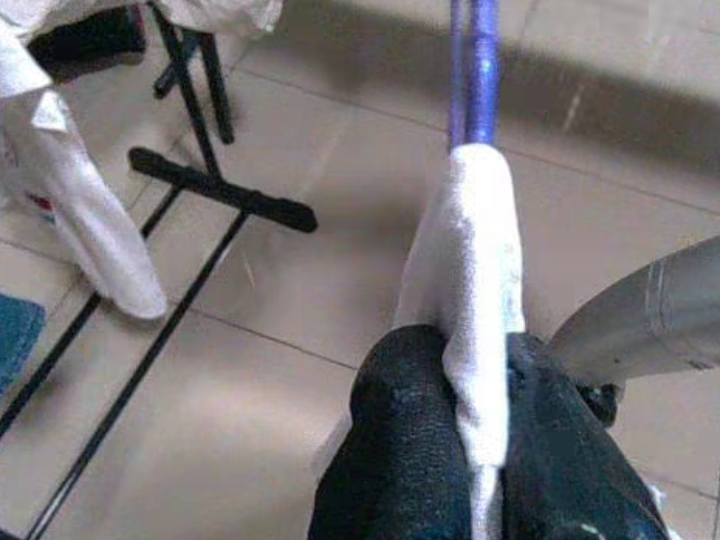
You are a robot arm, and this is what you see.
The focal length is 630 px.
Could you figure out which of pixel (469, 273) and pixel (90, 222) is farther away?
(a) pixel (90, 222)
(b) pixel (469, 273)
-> (a)
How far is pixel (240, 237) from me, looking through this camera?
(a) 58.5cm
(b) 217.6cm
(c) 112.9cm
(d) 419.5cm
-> (c)
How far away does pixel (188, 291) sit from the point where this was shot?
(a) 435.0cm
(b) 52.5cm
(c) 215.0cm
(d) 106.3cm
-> (d)
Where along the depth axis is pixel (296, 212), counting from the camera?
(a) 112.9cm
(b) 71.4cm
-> (a)
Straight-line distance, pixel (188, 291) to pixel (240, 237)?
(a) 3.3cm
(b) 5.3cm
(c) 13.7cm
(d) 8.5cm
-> (c)
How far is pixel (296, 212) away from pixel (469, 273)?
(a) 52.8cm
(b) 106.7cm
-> (b)
